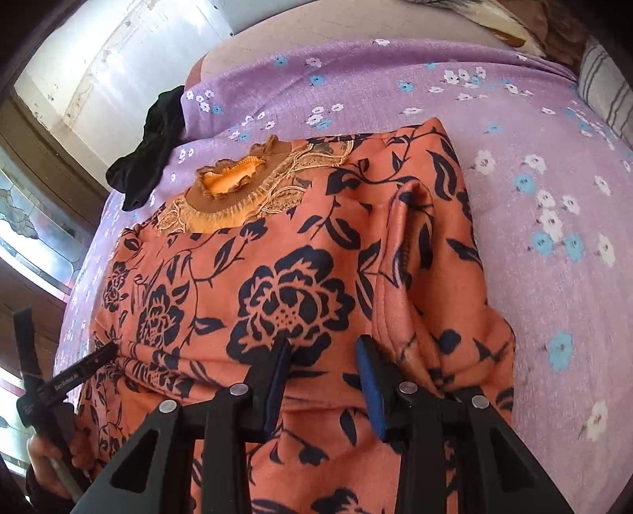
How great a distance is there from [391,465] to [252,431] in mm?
74

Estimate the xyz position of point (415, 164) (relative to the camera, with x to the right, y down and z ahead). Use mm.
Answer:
(65, -79, 146)

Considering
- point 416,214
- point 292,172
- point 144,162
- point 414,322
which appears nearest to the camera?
point 414,322

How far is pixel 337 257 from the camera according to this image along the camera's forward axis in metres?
0.13

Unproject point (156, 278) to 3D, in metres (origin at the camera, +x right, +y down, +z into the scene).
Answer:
(-0.153, 0.000, 0.190)

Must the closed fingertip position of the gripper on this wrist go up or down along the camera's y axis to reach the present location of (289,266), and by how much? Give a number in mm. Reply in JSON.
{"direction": "up", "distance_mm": 43}

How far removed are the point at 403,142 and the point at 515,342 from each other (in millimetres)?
159

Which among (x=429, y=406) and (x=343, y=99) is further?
(x=343, y=99)

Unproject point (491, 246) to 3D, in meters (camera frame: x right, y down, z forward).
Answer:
(0.107, -0.020, 0.126)

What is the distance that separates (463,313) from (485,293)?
0.02m

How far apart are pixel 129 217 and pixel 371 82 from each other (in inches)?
21.57

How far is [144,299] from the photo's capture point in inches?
7.24

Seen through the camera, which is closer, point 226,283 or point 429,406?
point 429,406

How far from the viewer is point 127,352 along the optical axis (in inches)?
6.65

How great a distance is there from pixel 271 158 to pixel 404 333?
0.23m

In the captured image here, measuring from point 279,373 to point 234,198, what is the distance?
20.7 centimetres

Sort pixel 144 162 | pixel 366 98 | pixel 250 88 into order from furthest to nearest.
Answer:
pixel 144 162, pixel 250 88, pixel 366 98

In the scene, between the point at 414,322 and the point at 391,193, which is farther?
the point at 391,193

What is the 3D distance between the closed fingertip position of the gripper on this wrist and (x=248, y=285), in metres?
0.06

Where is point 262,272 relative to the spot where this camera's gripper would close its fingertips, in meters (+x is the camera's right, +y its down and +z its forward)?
(-0.037, -0.040, 0.018)

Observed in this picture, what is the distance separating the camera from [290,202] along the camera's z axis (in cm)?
20.3

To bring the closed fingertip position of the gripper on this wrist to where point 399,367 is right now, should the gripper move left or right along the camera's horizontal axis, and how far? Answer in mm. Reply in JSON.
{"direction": "right", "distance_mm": 32}

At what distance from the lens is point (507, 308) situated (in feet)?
0.35

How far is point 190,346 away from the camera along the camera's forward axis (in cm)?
14.0

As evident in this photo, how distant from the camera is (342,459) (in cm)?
9.6

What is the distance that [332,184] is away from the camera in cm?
15.1

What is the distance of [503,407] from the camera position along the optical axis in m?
0.08
